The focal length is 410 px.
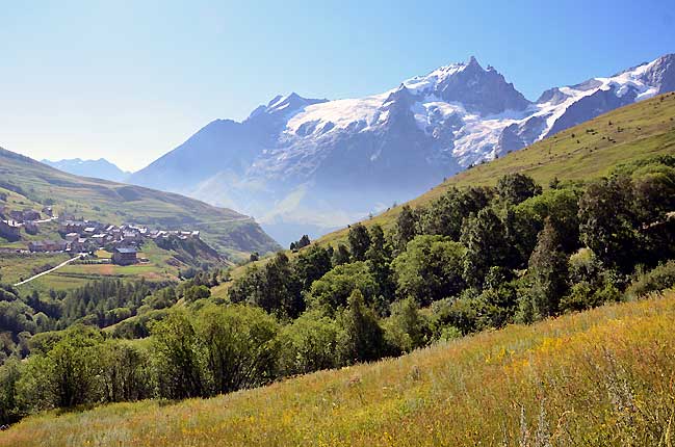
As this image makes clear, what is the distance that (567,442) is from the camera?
5.82m

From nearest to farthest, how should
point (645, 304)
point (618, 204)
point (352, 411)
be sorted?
point (352, 411)
point (645, 304)
point (618, 204)

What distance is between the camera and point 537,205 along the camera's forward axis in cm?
7206

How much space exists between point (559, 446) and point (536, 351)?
6324 millimetres

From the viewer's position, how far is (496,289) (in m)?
59.7

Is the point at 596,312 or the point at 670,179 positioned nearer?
the point at 596,312

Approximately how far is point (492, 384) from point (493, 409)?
1.70 metres

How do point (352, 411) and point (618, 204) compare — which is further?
point (618, 204)

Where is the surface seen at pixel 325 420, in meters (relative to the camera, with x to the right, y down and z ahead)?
(-0.33, 5.15, 10.65)

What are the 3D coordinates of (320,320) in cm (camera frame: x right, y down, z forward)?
(-281, 1639, 6875)

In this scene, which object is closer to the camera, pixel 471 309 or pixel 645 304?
pixel 645 304

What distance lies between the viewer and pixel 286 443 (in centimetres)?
939

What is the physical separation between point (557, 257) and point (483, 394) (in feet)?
145

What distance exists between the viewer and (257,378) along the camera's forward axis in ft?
161

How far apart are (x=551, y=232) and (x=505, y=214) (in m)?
19.6

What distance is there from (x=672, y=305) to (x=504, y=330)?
21.4ft

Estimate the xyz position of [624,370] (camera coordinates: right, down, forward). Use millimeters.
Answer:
(4914, 2519, 6980)

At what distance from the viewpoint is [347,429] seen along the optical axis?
9.41 metres

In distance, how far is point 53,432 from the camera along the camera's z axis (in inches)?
651

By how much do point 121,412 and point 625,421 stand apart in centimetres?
2792

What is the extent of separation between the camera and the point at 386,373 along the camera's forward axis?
50.8 feet

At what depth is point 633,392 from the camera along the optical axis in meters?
6.76

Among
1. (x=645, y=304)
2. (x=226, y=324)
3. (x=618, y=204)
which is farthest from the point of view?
(x=618, y=204)
